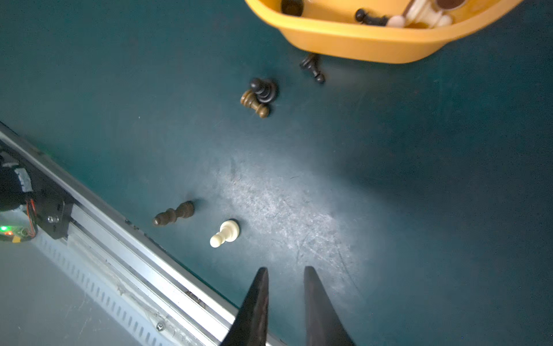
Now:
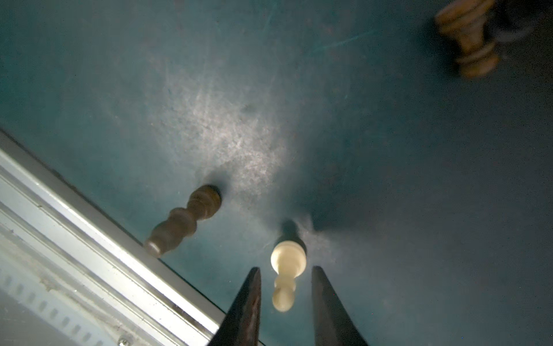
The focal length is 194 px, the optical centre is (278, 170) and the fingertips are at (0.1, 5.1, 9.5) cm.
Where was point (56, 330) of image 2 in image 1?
[125, 330]
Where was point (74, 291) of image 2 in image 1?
[133, 292]
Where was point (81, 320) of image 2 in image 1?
[137, 315]
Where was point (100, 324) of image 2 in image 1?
[146, 314]
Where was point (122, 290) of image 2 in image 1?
[157, 285]
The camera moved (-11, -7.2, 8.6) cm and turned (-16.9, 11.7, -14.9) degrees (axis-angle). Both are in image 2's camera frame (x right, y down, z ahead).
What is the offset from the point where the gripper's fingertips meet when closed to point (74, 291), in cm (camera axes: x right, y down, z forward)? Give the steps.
Same point in image 1: (133, 292)
Lens distortion: small
Without the rotation = (133, 292) rotated by (16.9, -11.7, 14.9) degrees = (59, 192)
Shift in y = 192 − 291 = -99 px
Pixels from centre = 192 − 170 = 22 px
Depth = (focal length × move down − pixels from centre × move ahead) / shift = (194 × (-7.2) − 22 × 8.6) / (-99) = (-1396.8 − 189.2) / (-99) = -1586 / (-99) = 16.0 cm
Right of the camera ≈ -17.0 cm
Down from the camera ≈ 9.2 cm
Offset = (right, down, depth) − fingertips = (-17.0, 9.2, 16.0) − (0.1, 5.1, 9.5) = (-17.1, 4.1, 6.5) cm
Between the fingers? no
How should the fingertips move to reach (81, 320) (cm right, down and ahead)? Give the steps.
Same point in image 1: (137, 315)
Lens distortion: small
Without the rotation = (137, 315) rotated by (16.9, -11.7, 14.9) degrees = (64, 214)
Shift in y = 214 − 320 = -106 px
Pixels from centre = 214 − 170 = 44 px
Depth = (focal length × move down − pixels from centre × move ahead) / shift = (194 × (-7.2) − 44 × 8.6) / (-106) = (-1396.8 − 378.4) / (-106) = -1775.2 / (-106) = 16.7 cm
Right of the camera ≈ -17.1 cm
Down from the camera ≈ 12.0 cm
Offset = (right, down, depth) − fingertips = (-17.1, 12.0, 16.7) − (0.1, 5.1, 9.5) = (-17.2, 6.9, 7.2) cm
Between the fingers? no
